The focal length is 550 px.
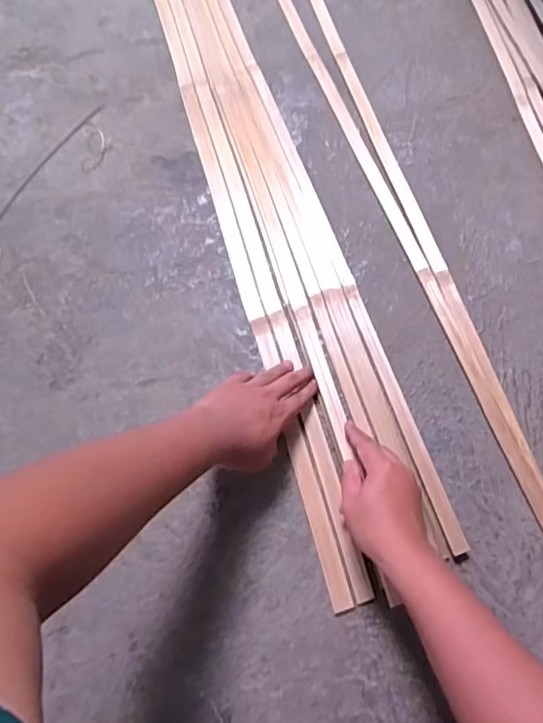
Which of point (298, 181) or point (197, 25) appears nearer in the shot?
point (298, 181)

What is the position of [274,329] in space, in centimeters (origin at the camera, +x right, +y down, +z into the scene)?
(1.2, -4.4, 71.8)

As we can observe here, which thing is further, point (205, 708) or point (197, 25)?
point (197, 25)

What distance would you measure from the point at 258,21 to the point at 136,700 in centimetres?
95.4

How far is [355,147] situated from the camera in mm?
796

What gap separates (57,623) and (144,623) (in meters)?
0.085

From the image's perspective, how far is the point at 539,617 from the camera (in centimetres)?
57.3

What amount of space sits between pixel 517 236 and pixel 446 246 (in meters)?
0.103

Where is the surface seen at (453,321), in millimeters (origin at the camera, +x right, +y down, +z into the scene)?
(241, -54, 682)

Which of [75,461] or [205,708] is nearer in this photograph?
[75,461]

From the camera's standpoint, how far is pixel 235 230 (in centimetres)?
77.8

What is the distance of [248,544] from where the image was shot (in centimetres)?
64.1

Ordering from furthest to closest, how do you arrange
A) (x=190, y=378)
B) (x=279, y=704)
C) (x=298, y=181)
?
(x=298, y=181)
(x=190, y=378)
(x=279, y=704)

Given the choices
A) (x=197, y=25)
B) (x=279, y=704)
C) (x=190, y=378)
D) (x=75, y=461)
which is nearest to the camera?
(x=75, y=461)

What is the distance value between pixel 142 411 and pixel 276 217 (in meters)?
0.312

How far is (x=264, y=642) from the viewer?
60.4cm

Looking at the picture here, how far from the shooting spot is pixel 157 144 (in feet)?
2.767

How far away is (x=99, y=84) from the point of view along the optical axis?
895mm

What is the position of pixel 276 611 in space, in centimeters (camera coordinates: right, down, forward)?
(1.4, 26.0, 61.3)

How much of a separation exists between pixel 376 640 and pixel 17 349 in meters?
0.544

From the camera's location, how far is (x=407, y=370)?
0.682m

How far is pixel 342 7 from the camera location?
88.6 cm

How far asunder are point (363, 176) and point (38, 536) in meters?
0.640
